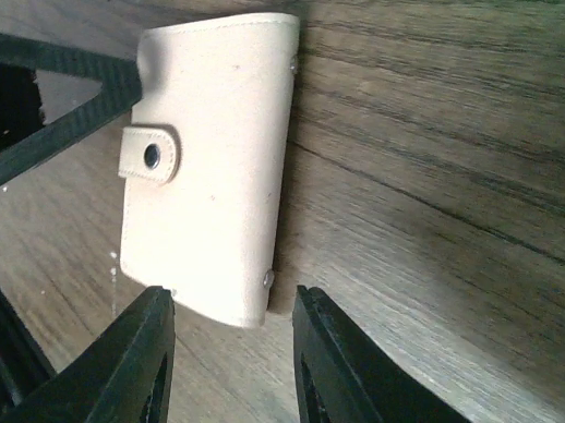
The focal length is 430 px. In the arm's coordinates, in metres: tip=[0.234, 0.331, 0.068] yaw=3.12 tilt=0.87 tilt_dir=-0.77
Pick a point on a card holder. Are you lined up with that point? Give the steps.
Card holder: pixel (203, 144)
Where the gripper would land if lowered straight down: (343, 283)
Offset right in the image ≈ -0.043 m
Offset up in the image ≈ 0.047 m
Image right, in the arm's axes = (cos(yaw), sin(yaw)) = (cos(3.12), sin(3.12)) = (-1.000, 0.022)
Image up, in the arm's axes = (-sin(yaw), cos(yaw)) = (-0.022, -1.000)
Move = offset right · image right + offset up · image up = -0.043 · (-1.000, 0.022) + 0.047 · (-0.022, -1.000) = (0.042, -0.048) m
Target = tip + move = (0.234, 0.331) + (0.042, -0.048) = (0.276, 0.283) m
Distance to move = √(0.042² + (-0.048)²) = 0.064 m
Lined up (within 0.02 m)? 0.064 ≥ 0.02, so no
